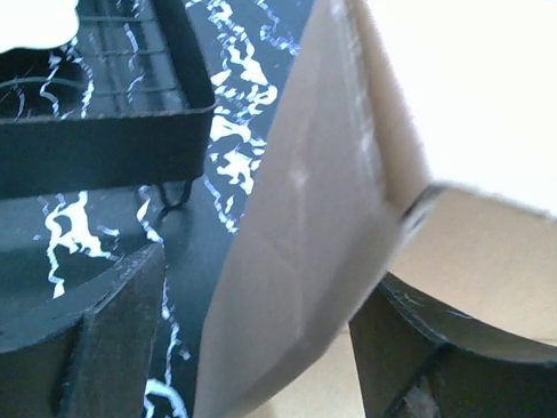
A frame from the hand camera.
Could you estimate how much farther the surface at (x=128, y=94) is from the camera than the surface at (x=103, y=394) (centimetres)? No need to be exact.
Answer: approximately 20 cm
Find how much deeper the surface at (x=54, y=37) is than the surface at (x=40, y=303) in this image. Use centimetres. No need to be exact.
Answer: approximately 6 cm
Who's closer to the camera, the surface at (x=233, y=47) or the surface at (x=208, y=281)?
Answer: the surface at (x=208, y=281)
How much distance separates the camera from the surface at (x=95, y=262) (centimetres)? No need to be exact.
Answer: approximately 22 cm
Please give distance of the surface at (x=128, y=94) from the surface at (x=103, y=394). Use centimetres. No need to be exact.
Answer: approximately 24 cm
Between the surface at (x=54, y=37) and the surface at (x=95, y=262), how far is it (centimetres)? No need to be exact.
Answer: approximately 14 cm
